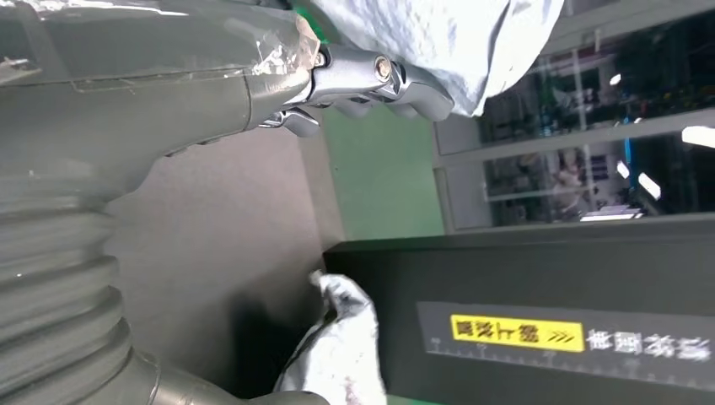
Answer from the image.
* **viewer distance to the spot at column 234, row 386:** 24 centimeters
